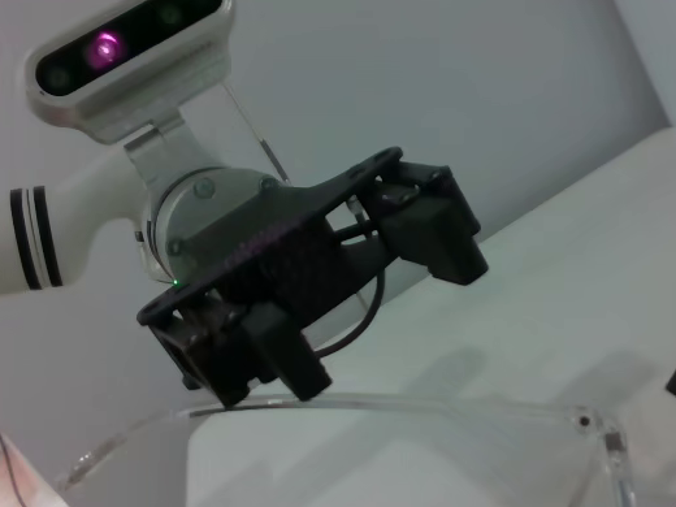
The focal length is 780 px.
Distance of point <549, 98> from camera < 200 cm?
yep
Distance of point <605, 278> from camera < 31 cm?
nope
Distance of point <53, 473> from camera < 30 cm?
nope
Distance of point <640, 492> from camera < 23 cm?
nope
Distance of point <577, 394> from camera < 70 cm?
yep
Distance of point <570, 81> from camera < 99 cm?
yep
